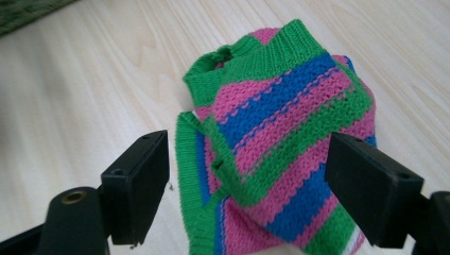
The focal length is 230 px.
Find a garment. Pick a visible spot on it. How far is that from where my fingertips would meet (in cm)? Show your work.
Where the fingertips would meet: pixel (242, 140), depth ≈ 11.2 cm
Garment: pixel (276, 138), depth ≈ 11.9 cm
Ahead = object depth − fingertip depth = 11.9 − 11.2 = 0.7 cm
Right of the fingertips ≈ 1.8 cm
Down from the fingertips ≈ -0.1 cm
Total distance = √(ahead² + right² + down²) = √(0.7² + 1.8² + (-0.1)²) = 1.9 cm
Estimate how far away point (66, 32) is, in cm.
23.0
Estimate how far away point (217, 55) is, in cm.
16.8
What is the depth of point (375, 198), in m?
0.068
